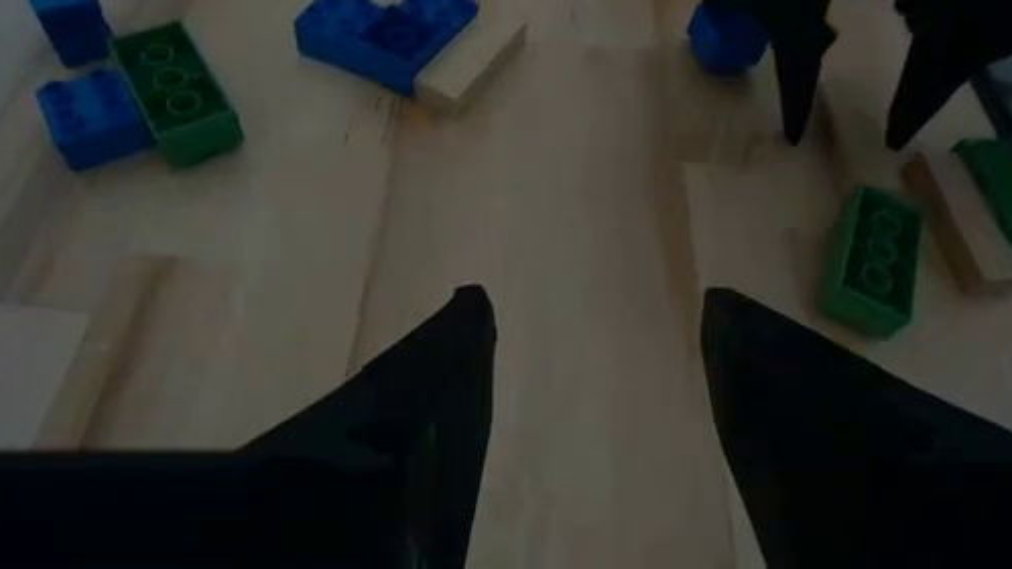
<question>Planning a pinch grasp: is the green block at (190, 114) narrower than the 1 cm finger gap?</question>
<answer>No.</answer>
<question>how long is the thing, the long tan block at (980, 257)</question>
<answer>7.7 cm.</answer>
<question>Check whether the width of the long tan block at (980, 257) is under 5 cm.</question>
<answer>Yes.</answer>
